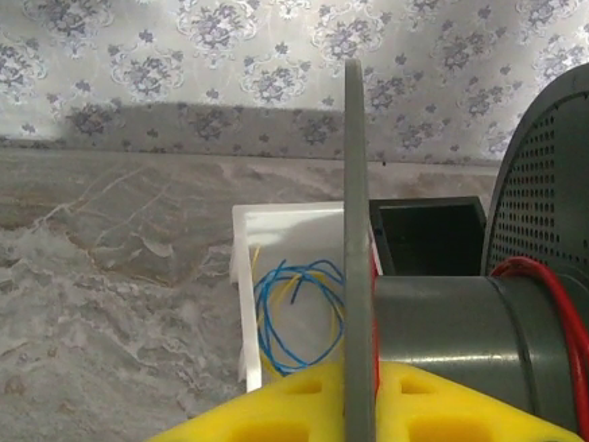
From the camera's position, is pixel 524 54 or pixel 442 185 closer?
pixel 524 54

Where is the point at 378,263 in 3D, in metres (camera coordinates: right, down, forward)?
(0.073, 0.036, 0.456)

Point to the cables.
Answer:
(578, 337)

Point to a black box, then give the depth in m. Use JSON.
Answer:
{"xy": [427, 236], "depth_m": 0.546}

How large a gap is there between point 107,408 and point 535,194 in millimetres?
386

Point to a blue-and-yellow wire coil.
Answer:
[301, 311]

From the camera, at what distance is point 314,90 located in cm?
52.6

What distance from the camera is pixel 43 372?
44.7 cm

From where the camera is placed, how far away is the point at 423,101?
55.3cm

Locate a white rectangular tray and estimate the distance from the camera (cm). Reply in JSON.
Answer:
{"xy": [247, 297], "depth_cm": 42.3}

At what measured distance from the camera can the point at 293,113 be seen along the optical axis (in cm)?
55.5

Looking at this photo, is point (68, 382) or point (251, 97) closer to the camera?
point (68, 382)

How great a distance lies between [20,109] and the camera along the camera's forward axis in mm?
520

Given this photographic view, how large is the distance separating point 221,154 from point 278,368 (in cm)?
25.9

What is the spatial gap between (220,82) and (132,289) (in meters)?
0.21

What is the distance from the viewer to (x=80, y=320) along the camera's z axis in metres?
0.47

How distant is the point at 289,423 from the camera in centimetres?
7.3

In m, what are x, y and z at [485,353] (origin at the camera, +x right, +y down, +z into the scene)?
(0.047, 0.033, 0.129)

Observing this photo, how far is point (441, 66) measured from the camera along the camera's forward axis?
509 millimetres

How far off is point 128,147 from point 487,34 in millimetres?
385

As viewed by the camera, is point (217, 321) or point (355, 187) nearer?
point (355, 187)
